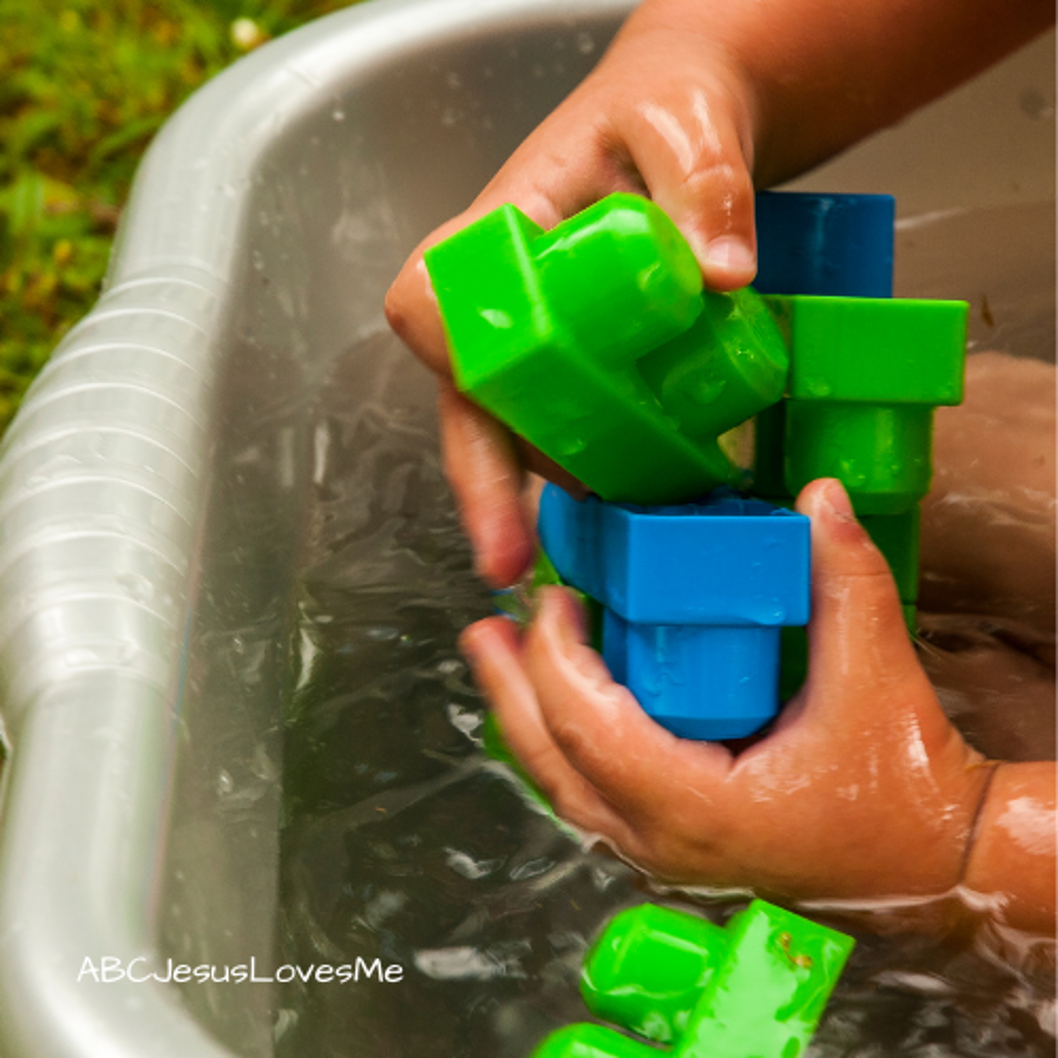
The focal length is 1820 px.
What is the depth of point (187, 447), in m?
0.370
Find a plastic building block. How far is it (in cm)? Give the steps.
Position in the image: (608, 343)
Opposite edges: (434, 246), (735, 424)
Span in the image = √((735 − 434)² + (424 − 246)²) = 350 px
True span ≈ 5.8 cm
Depth = focal length × true span ÷ span in the image = 1820 × 5.8 ÷ 350 = 30.2 cm
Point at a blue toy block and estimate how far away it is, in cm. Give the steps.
Position in the image: (688, 599)
Opposite edges: (549, 485), (777, 686)
Span in the image = √((777 − 549)² + (686 − 485)²) = 304 px
True span ≈ 5.4 cm
Depth = focal length × true span ÷ span in the image = 1820 × 5.4 ÷ 304 = 32.3 cm
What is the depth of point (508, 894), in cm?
34.9
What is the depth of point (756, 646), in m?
0.322
